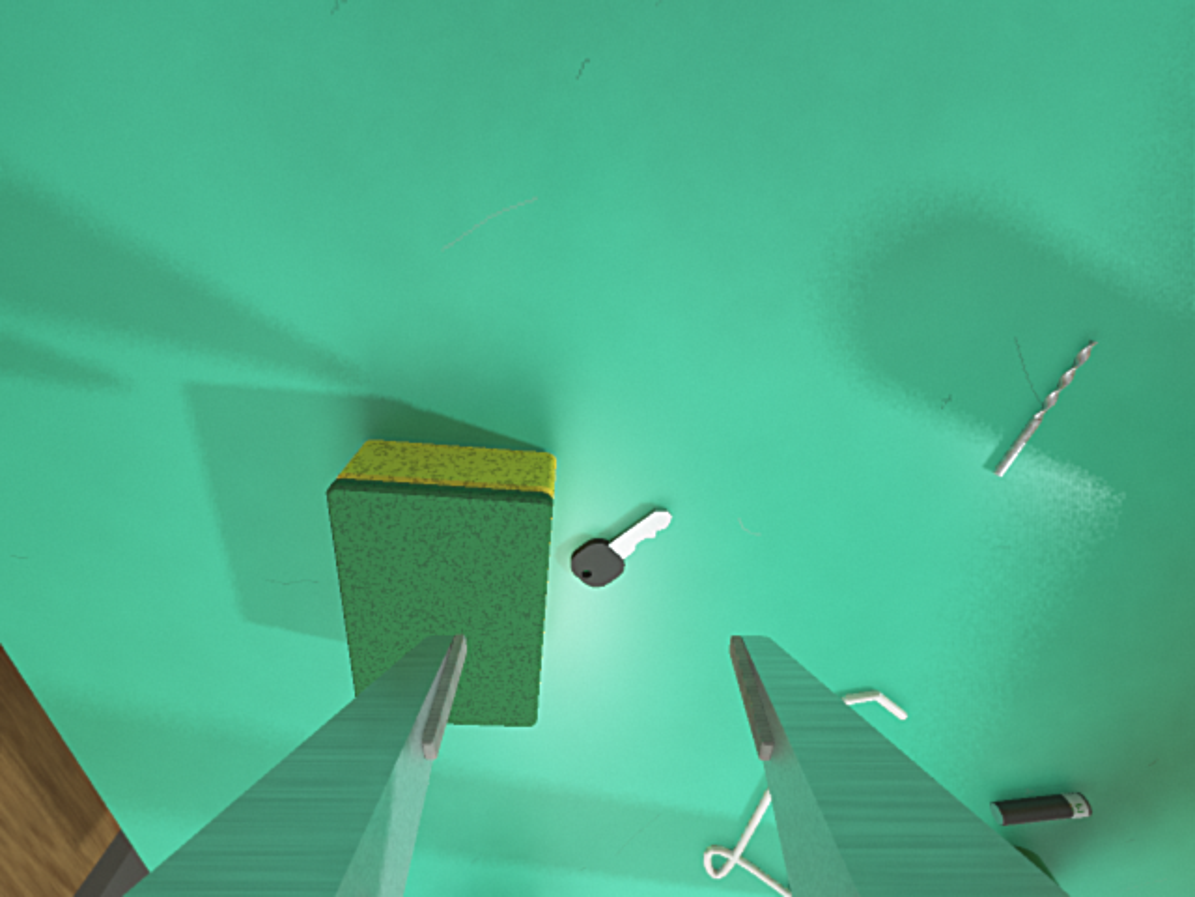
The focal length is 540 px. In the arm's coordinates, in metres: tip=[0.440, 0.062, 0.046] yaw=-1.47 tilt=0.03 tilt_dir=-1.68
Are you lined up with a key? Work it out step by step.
Key: pixel (615, 550)
Where the gripper would land: (591, 492)
Error right in the image ~ 0.008 m
Error up in the image ~ -0.023 m
Image right, in the arm's axes = (cos(yaw), sin(yaw)) = (cos(-1.47), sin(-1.47)) = (0.101, -0.995)
Image up, in the arm's axes = (-sin(yaw), cos(yaw)) = (0.995, 0.101)
Move = error right * image right + error up * image up = 0.008 * (0.101, -0.995) + (-0.023) * (0.995, 0.101) = (-0.022, -0.010) m
Goal = tip + move = (0.440, 0.062) + (-0.022, -0.010) = (0.418, 0.052) m
Distance to move = sqrt((-0.022)**2 + (-0.010)**2) = 0.024 m
Lined up (within 0.02 m)? 0.024 >= 0.02, so no
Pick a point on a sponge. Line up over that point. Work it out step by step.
Sponge: pixel (447, 567)
Where the gripper would land: (591, 492)
Error right in the image ~ -0.045 m
Error up in the image ~ -0.006 m
Image right, in the arm's axes = (cos(yaw), sin(yaw)) = (cos(-1.47), sin(-1.47)) = (0.101, -0.995)
Image up, in the arm's axes = (-sin(yaw), cos(yaw)) = (0.995, 0.101)
Move = error right * image right + error up * image up = -0.045 * (0.101, -0.995) + (-0.006) * (0.995, 0.101) = (-0.011, 0.044) m
Goal = tip + move = (0.440, 0.062) + (-0.011, 0.044) = (0.429, 0.106) m
Distance to move = sqrt((-0.011)**2 + 0.044**2) = 0.045 m
Already lined up (within 0.02 m)? 0.045 >= 0.02, so no
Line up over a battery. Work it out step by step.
Battery: pixel (1040, 808)
Where the gripper would land: (591, 492)
Error right in the image ~ 0.225 m
Error up in the image ~ -0.186 m
Image right, in the arm's axes = (cos(yaw), sin(yaw)) = (cos(-1.47), sin(-1.47)) = (0.101, -0.995)
Image up, in the arm's axes = (-sin(yaw), cos(yaw)) = (0.995, 0.101)
Move = error right * image right + error up * image up = 0.225 * (0.101, -0.995) + (-0.186) * (0.995, 0.101) = (-0.162, -0.243) m
Goal = tip + move = (0.440, 0.062) + (-0.162, -0.243) = (0.278, -0.181) m
Distance to move = sqrt((-0.162)**2 + (-0.243)**2) = 0.292 m
Already lined up (within 0.02 m)? 0.292 >= 0.02, so no
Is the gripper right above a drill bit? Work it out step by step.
Drill bit: pixel (1039, 415)
Where the gripper would land: (591, 492)
Error right in the image ~ 0.150 m
Error up in the image ~ 0.028 m
Image right, in the arm's axes = (cos(yaw), sin(yaw)) = (cos(-1.47), sin(-1.47)) = (0.101, -0.995)
Image up, in the arm's axes = (-sin(yaw), cos(yaw)) = (0.995, 0.101)
Move = error right * image right + error up * image up = 0.150 * (0.101, -0.995) + 0.028 * (0.995, 0.101) = (0.043, -0.146) m
Goal = tip + move = (0.440, 0.062) + (0.043, -0.146) = (0.483, -0.084) m
Distance to move = sqrt(0.043**2 + (-0.146)**2) = 0.152 m
Lined up (within 0.02 m)? 0.152 >= 0.02, so no
